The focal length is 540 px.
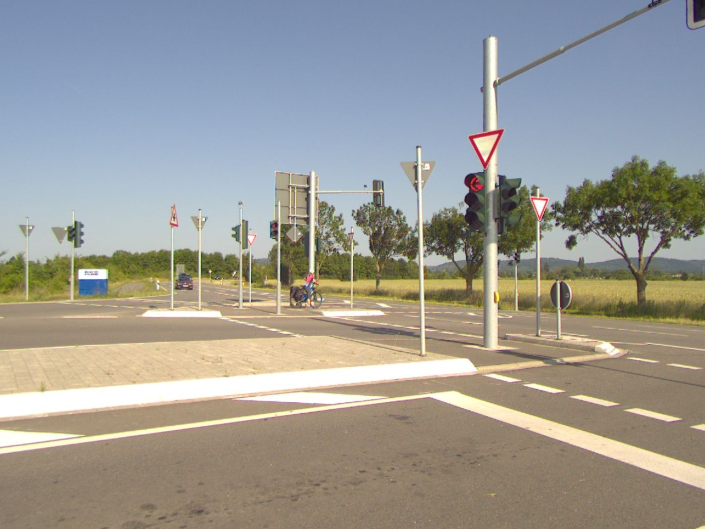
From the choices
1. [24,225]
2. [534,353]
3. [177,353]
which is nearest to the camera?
[177,353]

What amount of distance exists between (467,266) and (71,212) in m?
33.0

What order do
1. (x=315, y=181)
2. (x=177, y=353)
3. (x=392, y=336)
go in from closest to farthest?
1. (x=177, y=353)
2. (x=392, y=336)
3. (x=315, y=181)

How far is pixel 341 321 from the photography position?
51.7ft

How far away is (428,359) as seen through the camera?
8175mm

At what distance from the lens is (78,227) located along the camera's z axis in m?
23.6

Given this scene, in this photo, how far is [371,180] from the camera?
90.3 ft

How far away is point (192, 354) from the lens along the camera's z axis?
7.70m

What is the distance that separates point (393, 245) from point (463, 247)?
32.0ft

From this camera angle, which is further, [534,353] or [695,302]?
[695,302]

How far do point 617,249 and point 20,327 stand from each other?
3441 centimetres

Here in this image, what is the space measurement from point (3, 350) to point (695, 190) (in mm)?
37952

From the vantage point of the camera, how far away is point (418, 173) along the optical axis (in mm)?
8883

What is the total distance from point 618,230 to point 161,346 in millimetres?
37245

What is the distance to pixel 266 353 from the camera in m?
8.00

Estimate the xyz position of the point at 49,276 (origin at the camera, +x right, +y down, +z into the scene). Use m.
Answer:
(-23.89, 0.89, 40.72)

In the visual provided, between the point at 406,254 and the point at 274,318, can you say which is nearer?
the point at 274,318

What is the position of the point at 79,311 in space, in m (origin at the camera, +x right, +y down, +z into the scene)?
(-7.78, 1.31, 14.77)

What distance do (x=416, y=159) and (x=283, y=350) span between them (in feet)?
11.9

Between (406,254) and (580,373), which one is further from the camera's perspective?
(406,254)

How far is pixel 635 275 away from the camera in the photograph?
35154 mm

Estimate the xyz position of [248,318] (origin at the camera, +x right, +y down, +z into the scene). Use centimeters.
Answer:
(-306, 152, 1555)

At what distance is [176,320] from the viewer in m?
14.0
